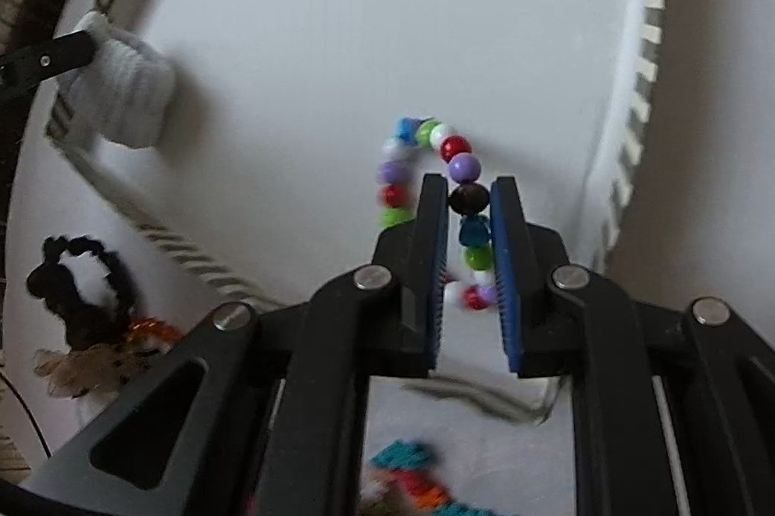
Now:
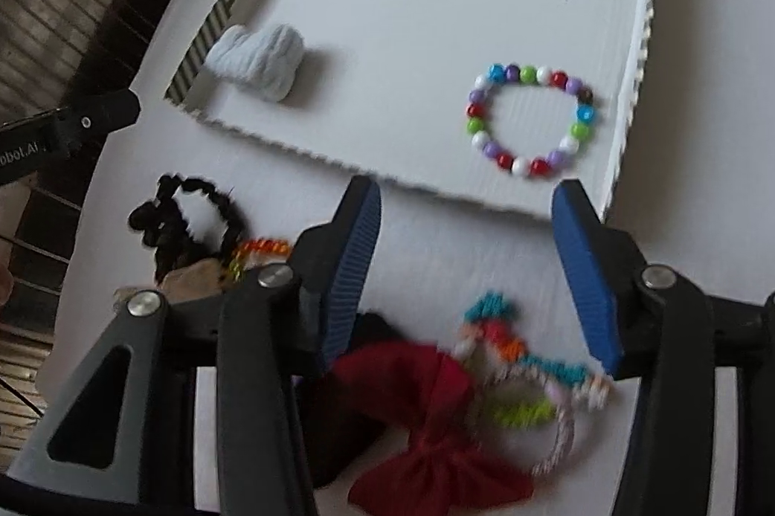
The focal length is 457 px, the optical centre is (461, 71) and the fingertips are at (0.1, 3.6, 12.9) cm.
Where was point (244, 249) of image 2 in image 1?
[135, 330]
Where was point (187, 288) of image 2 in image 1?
[87, 374]
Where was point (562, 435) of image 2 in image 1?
out of view
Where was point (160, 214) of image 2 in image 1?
[54, 280]
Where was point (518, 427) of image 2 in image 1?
out of view
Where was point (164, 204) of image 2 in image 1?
[54, 270]
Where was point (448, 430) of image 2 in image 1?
out of view
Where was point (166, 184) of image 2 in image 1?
[51, 249]
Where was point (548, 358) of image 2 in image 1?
[476, 506]
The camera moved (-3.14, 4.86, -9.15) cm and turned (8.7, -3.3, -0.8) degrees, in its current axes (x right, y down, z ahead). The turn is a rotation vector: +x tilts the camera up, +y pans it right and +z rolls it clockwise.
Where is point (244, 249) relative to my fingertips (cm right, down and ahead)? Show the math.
Match in image 1: (135, 330)
Lens distortion: too large to triangulate
Depth: about 24.8 cm
Right of the camera: about -13.7 cm
Down from the camera: about 11.2 cm
Offset = (right, down, depth) - fingertips = (-13.7, 11.2, 24.8) - (0.1, 3.6, 12.9) = (-13.8, 7.6, 11.9) cm
Between the fingers? no
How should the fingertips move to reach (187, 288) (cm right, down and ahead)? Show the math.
Match in image 1: (87, 374)
Lens distortion: too large to triangulate
Depth: about 22.2 cm
Right of the camera: about -17.0 cm
Down from the camera: about 13.5 cm
Offset = (right, down, depth) - fingertips = (-17.0, 13.5, 22.2) - (0.1, 3.6, 12.9) = (-17.1, 9.9, 9.3) cm
Between the fingers? no
